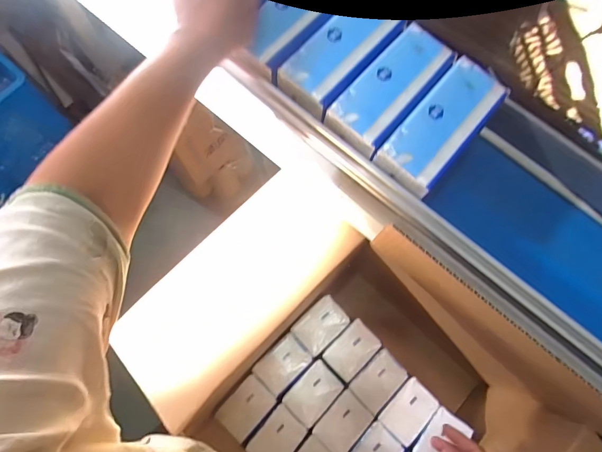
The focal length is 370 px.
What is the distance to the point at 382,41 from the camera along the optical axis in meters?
0.379

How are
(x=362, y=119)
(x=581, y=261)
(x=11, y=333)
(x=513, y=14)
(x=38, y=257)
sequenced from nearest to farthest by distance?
(x=11, y=333) → (x=38, y=257) → (x=362, y=119) → (x=581, y=261) → (x=513, y=14)

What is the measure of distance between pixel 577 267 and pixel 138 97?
533mm

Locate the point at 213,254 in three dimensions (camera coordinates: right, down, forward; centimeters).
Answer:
(-12.8, 4.1, 54.2)

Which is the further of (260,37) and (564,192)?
(564,192)

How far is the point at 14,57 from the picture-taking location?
3.288ft

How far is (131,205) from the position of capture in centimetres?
28.5

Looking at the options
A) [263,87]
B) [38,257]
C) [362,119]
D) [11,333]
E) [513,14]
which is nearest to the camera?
[11,333]

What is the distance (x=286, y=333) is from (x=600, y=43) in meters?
1.167

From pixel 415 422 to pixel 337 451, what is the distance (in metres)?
0.132

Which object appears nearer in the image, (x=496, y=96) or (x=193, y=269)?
(x=496, y=96)

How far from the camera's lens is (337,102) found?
35.9 centimetres

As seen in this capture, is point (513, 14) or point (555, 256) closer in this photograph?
point (555, 256)

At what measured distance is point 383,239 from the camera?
461 mm

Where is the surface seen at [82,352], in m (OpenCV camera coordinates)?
(-0.113, 0.066, 0.193)

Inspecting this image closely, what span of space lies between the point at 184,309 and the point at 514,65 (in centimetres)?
127.6

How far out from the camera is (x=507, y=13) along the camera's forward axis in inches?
44.62

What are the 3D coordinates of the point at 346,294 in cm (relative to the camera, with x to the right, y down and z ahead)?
(9.5, 14.2, 77.4)

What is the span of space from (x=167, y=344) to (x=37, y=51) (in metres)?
0.982

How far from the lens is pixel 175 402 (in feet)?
1.541

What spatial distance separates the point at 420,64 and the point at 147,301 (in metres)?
0.446

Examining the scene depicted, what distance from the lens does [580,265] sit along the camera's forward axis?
470mm

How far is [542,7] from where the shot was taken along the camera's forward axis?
1.059 metres
